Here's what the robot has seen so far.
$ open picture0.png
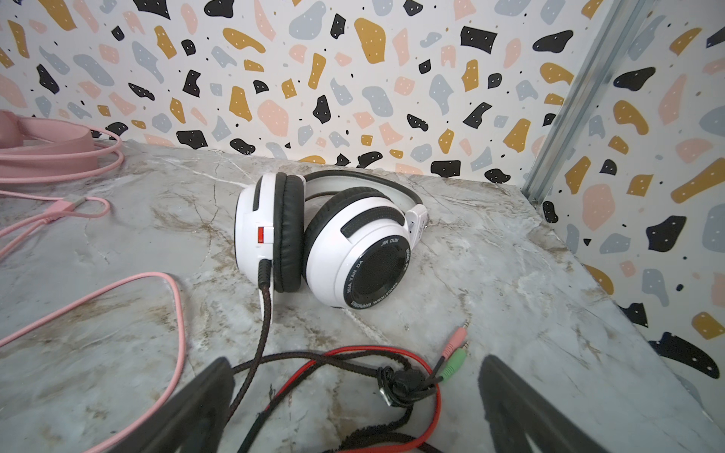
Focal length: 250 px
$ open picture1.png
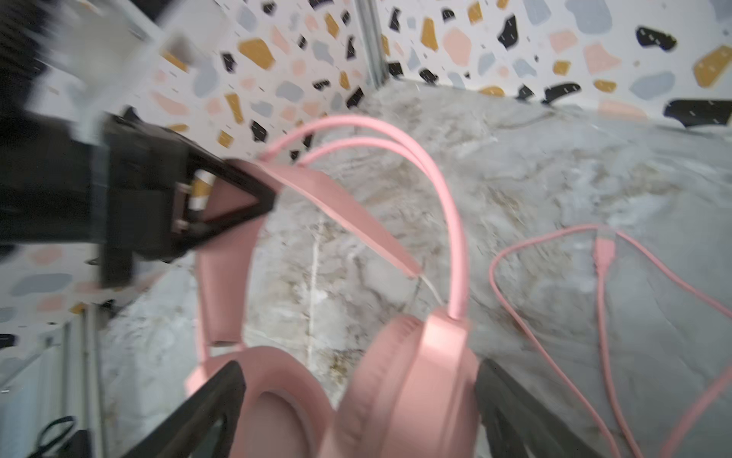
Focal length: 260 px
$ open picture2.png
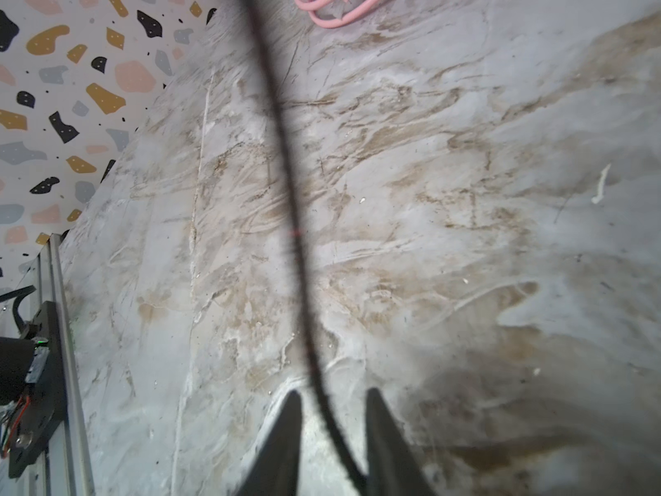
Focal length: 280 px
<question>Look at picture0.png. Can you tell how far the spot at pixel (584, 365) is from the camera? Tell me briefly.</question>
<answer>Roughly 212 mm from the viewpoint.</answer>
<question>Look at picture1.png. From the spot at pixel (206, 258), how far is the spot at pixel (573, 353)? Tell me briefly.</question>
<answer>About 302 mm.</answer>
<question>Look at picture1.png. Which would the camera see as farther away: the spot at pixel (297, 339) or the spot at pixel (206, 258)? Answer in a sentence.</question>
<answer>It's the spot at pixel (297, 339).</answer>
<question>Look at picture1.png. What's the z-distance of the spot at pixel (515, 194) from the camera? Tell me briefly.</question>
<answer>326 mm.</answer>
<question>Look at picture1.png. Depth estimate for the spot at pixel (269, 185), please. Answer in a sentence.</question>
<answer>I'd say 194 mm.</answer>
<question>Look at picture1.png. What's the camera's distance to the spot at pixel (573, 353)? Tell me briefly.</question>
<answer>221 mm.</answer>
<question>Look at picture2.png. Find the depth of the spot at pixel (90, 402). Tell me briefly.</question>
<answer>Roughly 254 mm.</answer>
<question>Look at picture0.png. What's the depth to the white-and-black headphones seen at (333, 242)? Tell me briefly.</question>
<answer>Roughly 179 mm.</answer>
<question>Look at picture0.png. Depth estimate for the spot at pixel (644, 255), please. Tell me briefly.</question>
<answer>307 mm from the camera.</answer>
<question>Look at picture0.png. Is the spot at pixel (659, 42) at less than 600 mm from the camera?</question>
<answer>yep</answer>
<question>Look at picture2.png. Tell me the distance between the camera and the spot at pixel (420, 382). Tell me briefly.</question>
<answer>122 mm or so.</answer>
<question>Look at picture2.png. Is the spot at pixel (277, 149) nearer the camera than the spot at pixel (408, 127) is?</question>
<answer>nope</answer>
